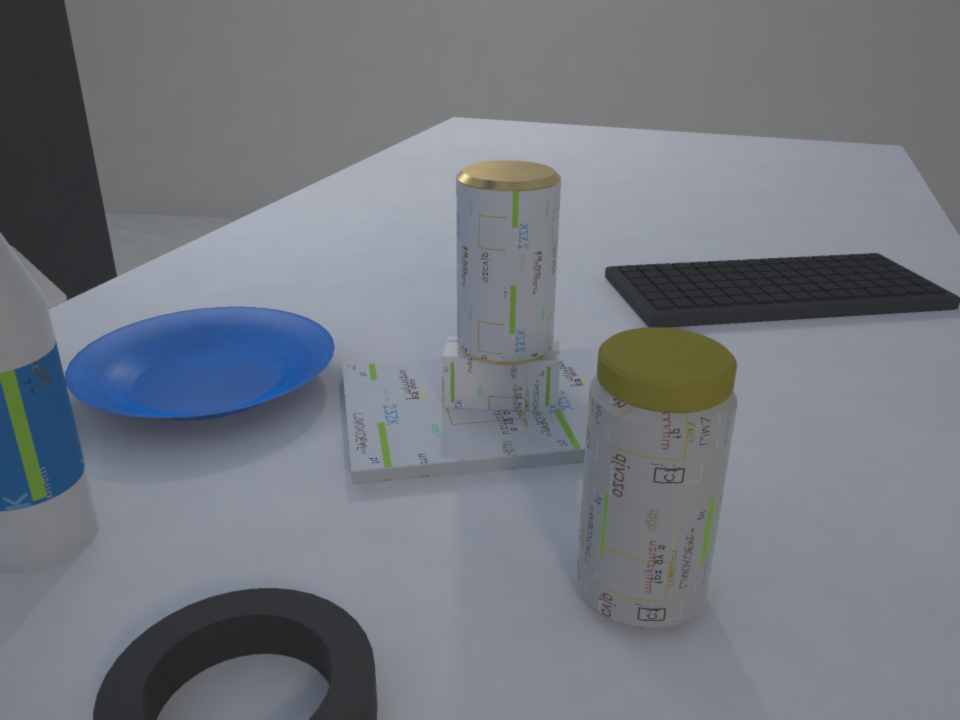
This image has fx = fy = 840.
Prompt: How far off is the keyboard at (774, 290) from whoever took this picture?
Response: About 0.775 m.

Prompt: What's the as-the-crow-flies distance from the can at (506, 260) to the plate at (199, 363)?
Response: That's roughly 0.283 m.

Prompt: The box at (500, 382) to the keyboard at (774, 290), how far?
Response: Approximately 0.341 m.

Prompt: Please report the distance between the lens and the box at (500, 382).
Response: Around 0.568 m.

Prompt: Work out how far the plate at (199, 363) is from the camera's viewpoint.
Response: It's about 0.658 m away.

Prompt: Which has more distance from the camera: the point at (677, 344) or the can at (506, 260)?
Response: The can at (506, 260), by depth.

